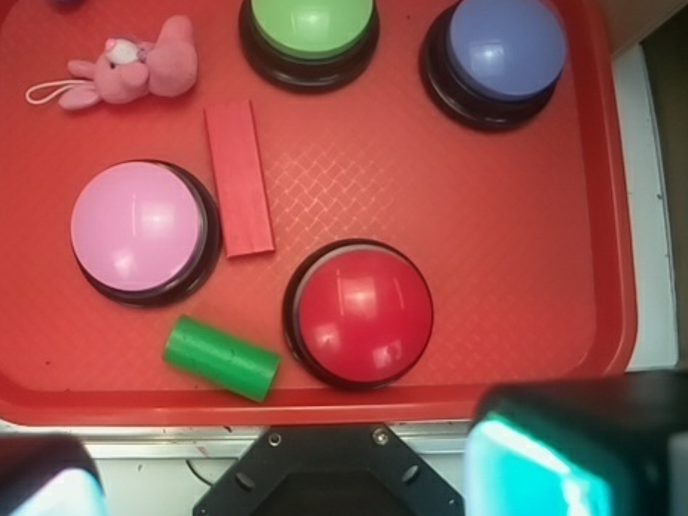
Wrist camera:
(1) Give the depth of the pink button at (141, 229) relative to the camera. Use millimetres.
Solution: 253 millimetres.
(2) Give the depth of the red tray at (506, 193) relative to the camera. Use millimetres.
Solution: 318 millimetres.
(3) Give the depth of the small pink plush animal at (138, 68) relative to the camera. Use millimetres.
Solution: 265 millimetres.
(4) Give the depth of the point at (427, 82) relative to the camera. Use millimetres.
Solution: 314 millimetres.
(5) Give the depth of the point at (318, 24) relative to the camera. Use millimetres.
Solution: 279 millimetres.
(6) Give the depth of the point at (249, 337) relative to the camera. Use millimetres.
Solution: 283 millimetres.
